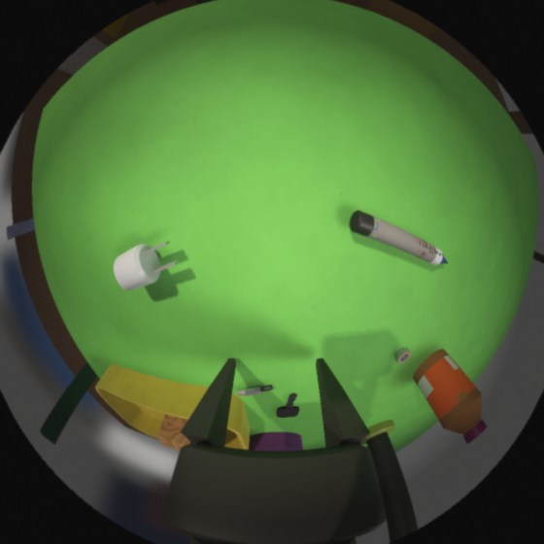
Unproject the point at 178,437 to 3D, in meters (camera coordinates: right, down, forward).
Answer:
(-0.103, 0.181, 0.124)

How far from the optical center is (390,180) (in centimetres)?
9.2

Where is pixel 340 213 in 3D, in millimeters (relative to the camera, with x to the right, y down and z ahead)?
(41, -35, 101)

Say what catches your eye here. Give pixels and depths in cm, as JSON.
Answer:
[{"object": "key", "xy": [289, 408], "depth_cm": 16.9}, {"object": "tray", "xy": [163, 401], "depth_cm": 12.8}, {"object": "marker", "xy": [394, 237], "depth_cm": 9.3}, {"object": "plug", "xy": [254, 391], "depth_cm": 14.7}, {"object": "nut", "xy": [400, 354], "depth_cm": 14.1}]

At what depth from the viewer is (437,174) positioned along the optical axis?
0.087m

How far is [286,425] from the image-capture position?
194 mm

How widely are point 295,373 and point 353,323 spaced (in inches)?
2.73

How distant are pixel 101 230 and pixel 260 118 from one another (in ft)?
0.459

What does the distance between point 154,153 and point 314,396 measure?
0.257 metres

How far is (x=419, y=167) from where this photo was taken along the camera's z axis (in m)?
0.087

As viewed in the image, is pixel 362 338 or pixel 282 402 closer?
pixel 362 338

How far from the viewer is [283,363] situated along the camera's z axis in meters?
0.143

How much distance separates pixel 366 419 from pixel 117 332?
37.6 centimetres

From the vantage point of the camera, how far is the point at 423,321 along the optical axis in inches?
5.33

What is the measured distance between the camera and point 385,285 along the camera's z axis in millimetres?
119

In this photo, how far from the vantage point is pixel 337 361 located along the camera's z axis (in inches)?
5.72

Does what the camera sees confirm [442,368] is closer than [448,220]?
No
